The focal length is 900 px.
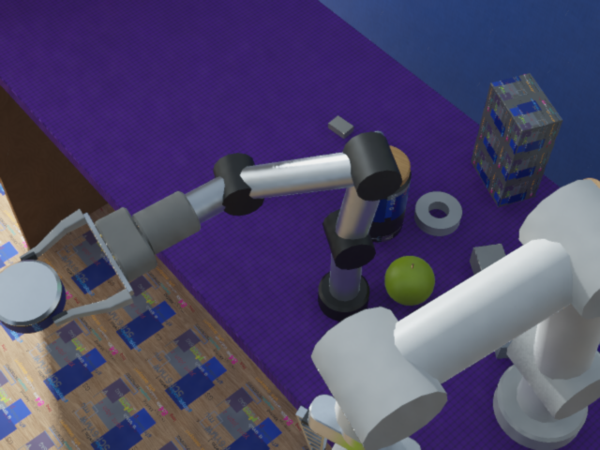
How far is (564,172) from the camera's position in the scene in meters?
1.90

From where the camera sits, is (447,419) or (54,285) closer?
(54,285)

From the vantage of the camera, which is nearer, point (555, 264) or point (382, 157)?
point (555, 264)

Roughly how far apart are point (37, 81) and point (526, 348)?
3.085 feet

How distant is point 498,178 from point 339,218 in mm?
350

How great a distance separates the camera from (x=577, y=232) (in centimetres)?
80.1

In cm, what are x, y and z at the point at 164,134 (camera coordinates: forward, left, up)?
(146.2, 22.1, 14.7)

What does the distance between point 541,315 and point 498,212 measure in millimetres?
581

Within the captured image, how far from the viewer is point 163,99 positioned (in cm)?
150.7

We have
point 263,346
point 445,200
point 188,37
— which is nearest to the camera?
point 263,346

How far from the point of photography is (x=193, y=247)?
1332 millimetres

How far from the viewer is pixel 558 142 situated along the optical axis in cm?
186.2

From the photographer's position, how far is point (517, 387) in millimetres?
1158

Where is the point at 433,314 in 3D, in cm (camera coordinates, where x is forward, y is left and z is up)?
(80.9, -12.0, -8.1)

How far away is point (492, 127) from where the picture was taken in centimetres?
132.3

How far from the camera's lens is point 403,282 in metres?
1.23

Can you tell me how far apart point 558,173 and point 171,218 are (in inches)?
42.86
